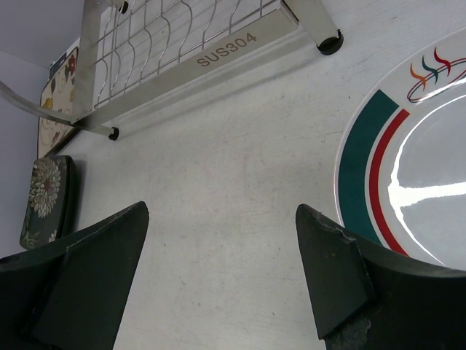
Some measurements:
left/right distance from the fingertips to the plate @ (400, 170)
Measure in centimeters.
right: 13cm
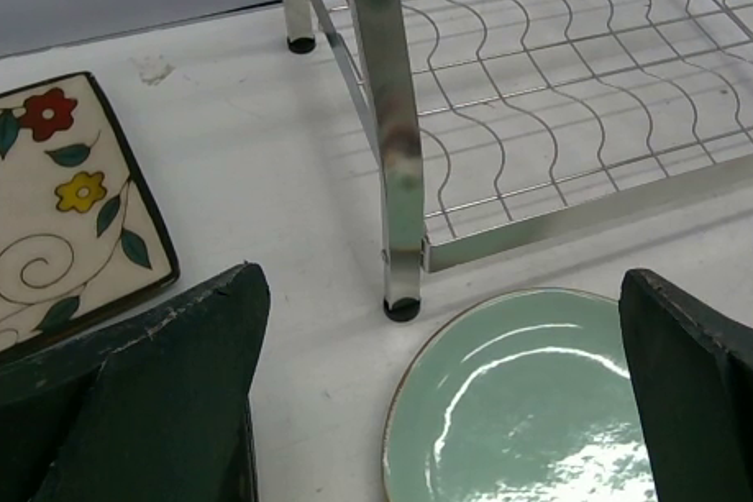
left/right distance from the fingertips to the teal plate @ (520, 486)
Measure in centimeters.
right: 4cm
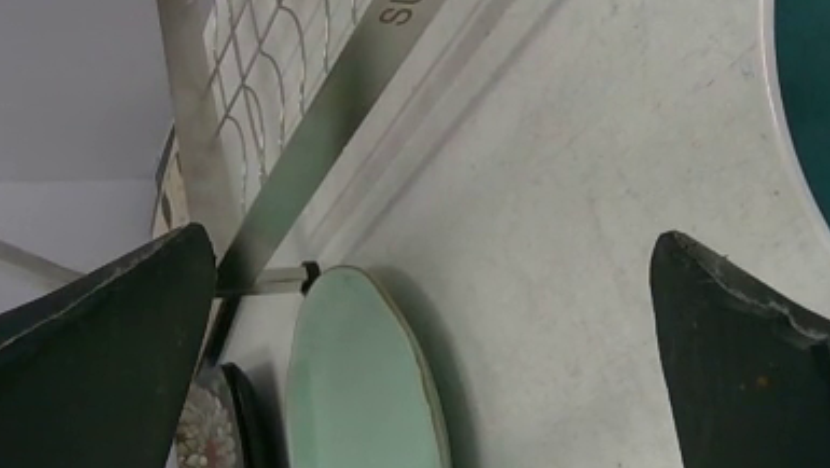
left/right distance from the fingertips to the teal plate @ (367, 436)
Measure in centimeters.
left: 5cm
